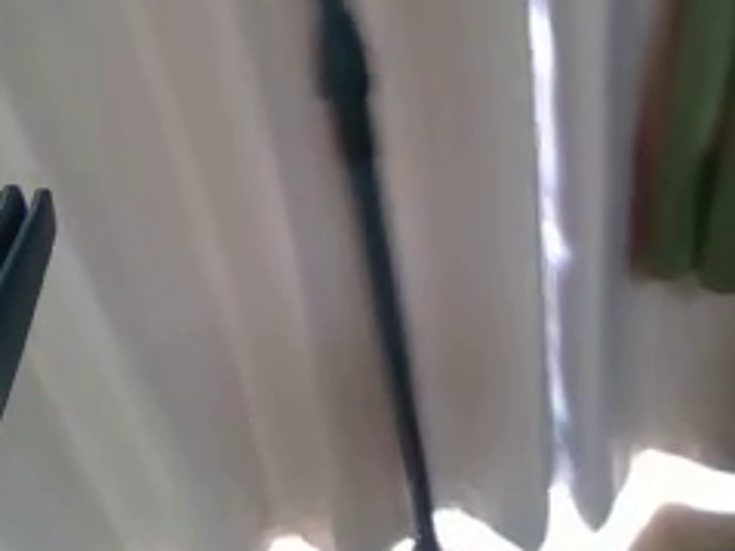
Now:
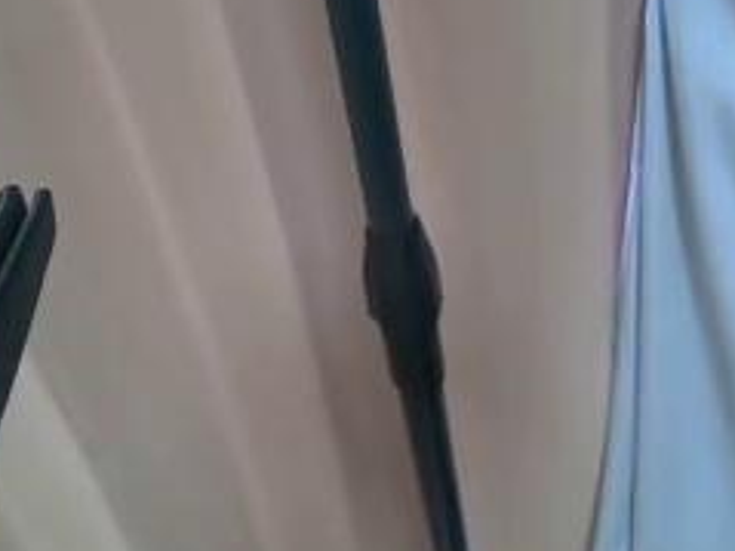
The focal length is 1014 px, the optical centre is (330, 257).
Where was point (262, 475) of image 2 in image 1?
[242, 311]
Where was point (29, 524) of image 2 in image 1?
[38, 351]
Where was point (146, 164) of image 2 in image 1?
[142, 15]
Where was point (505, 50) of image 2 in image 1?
out of view
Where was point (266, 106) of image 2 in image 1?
out of view
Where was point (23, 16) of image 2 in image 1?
out of view
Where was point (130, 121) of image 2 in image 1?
out of view
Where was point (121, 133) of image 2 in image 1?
out of view
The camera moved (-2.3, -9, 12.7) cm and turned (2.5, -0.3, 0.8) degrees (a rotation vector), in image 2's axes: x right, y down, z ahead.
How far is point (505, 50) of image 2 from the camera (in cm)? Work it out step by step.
In image 1: out of view, so can't triangulate
Depth ≈ 60.0 cm
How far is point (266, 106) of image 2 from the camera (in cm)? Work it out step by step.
In image 1: out of view, so can't triangulate
Depth ≈ 59.5 cm
